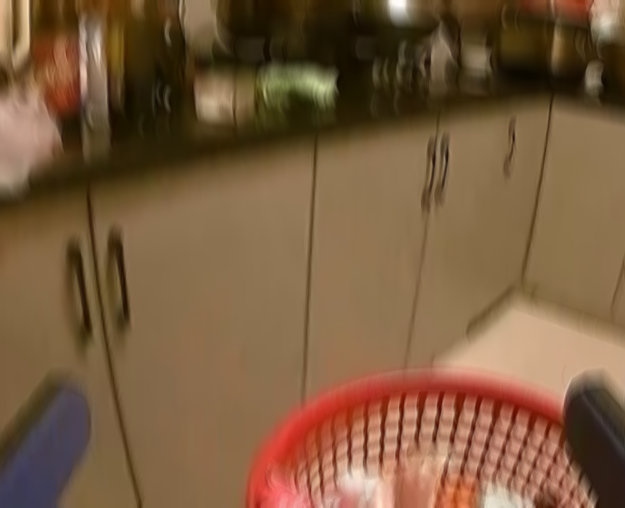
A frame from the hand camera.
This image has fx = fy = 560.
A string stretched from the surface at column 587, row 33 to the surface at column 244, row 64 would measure 115.9 cm.
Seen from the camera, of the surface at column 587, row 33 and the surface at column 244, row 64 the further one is the surface at column 587, row 33.
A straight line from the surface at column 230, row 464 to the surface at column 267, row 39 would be 78.4 cm long.
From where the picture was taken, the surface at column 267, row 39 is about 99.5 cm away.
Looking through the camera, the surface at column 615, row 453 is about 8.4 cm away.
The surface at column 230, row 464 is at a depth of 94.7 cm.
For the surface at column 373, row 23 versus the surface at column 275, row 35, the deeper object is the surface at column 373, row 23.
